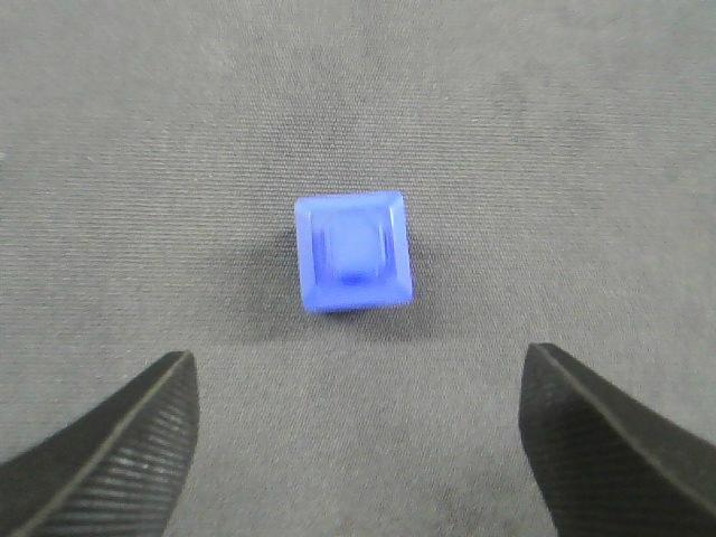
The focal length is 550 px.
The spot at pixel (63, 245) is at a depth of 28.6 centimetres.
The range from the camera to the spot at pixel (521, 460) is 28.8 centimetres.
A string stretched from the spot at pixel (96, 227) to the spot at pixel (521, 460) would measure 25.0 centimetres.
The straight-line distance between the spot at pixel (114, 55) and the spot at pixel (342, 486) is 25.5 centimetres.
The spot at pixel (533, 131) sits 30.6 centimetres from the camera.
